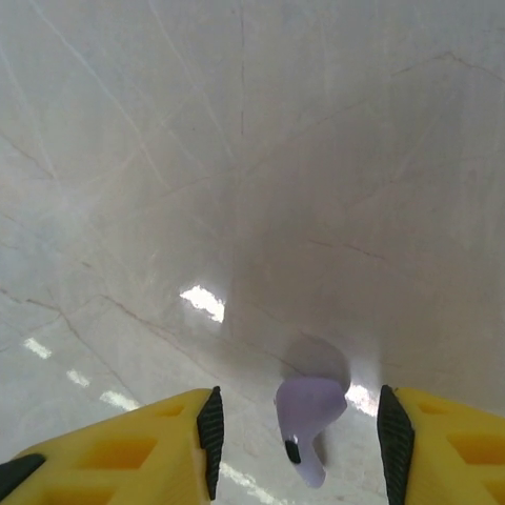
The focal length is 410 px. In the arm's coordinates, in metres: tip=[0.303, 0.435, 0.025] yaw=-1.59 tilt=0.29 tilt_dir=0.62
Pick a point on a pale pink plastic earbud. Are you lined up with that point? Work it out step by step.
Pale pink plastic earbud: pixel (310, 402)
Going straight down, the gripper lands at: (299, 409)
Gap right in the image ≈ 0.002 m
Gap up in the image ≈ 0.002 m
Image right, in the arm's axes = (cos(yaw), sin(yaw)) = (cos(-1.59), sin(-1.59)) = (-0.019, -1.000)
Image up, in the arm's axes = (-sin(yaw), cos(yaw)) = (1.000, -0.019)
Move = gap right * image right + gap up * image up = 0.002 * (-0.019, -1.000) + 0.002 * (1.000, -0.019) = (0.002, -0.002) m
Goal = tip + move = (0.303, 0.435) + (0.002, -0.002) = (0.305, 0.433) m
Distance to move = sqrt(0.002^2 + (-0.002)^2) = 0.003 m
Lined up (within 0.02 m)? 0.003 < 0.02, so yes
